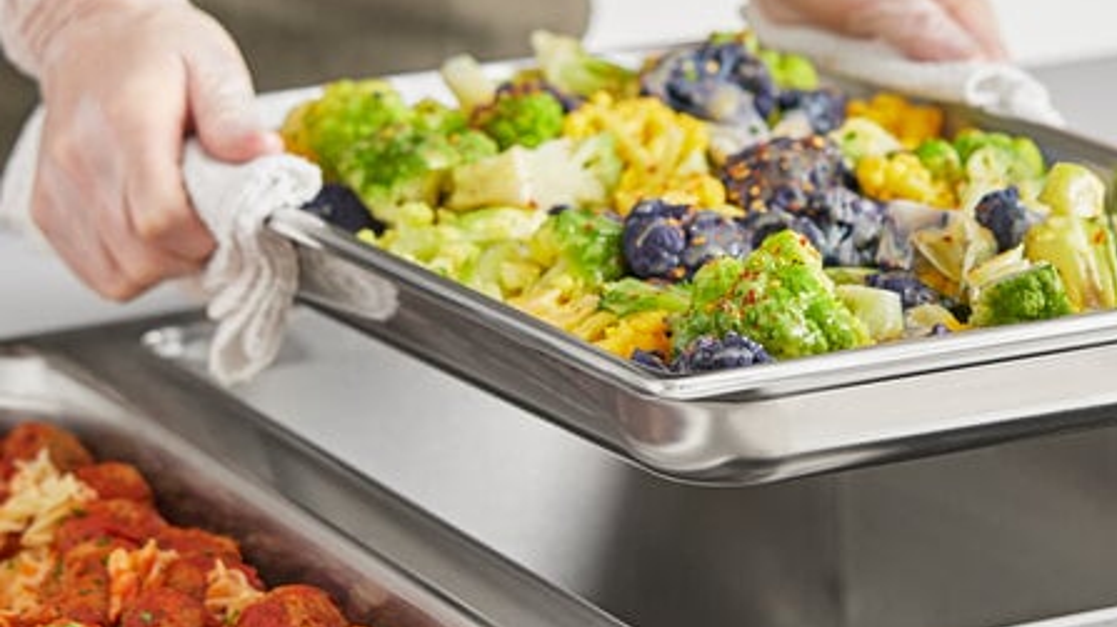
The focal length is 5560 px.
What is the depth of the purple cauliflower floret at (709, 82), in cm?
252.1
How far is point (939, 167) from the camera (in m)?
2.42
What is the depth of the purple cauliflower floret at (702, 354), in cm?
212.8
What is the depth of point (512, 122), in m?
2.47
